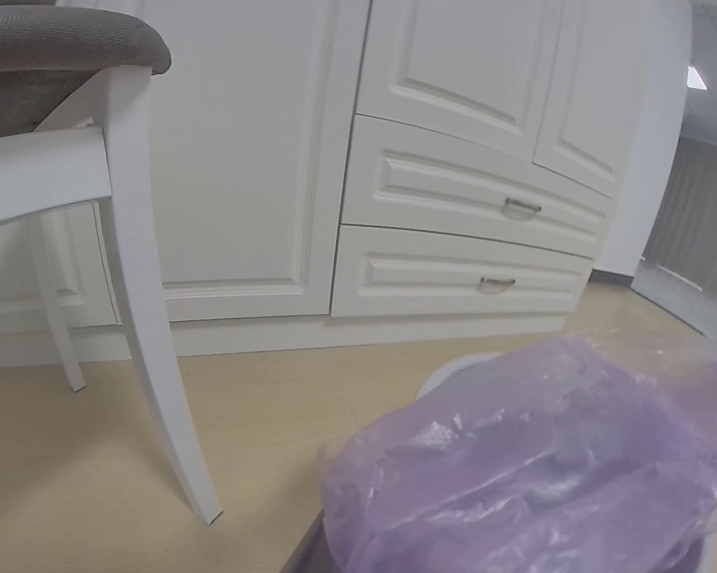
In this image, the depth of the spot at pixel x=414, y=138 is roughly 51.5 centimeters.
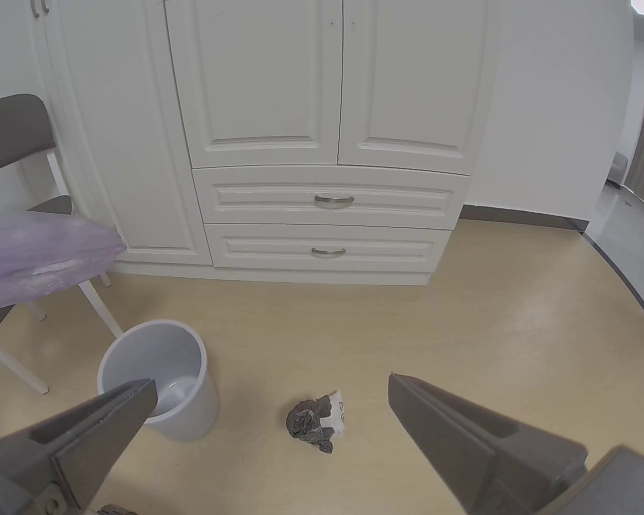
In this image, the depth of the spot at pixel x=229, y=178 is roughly 64.3 centimeters.
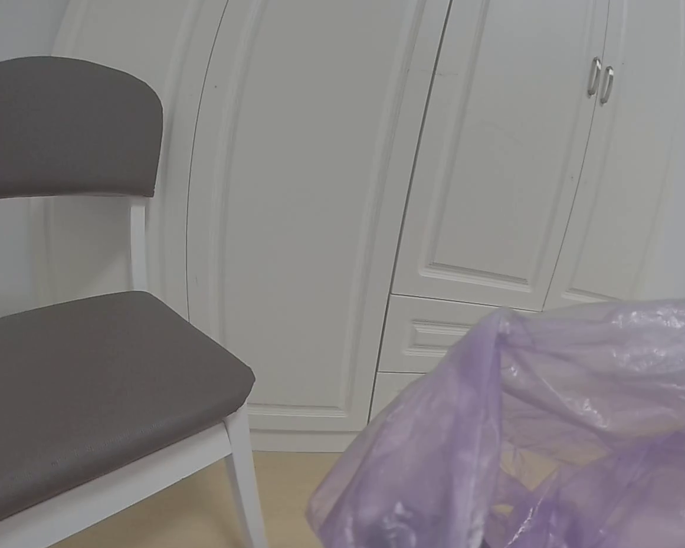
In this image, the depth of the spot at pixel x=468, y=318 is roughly 64.0 centimeters.
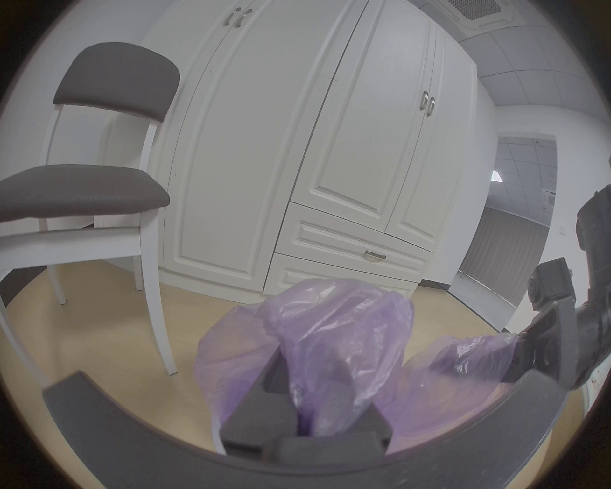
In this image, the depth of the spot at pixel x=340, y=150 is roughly 48.4 centimeters.
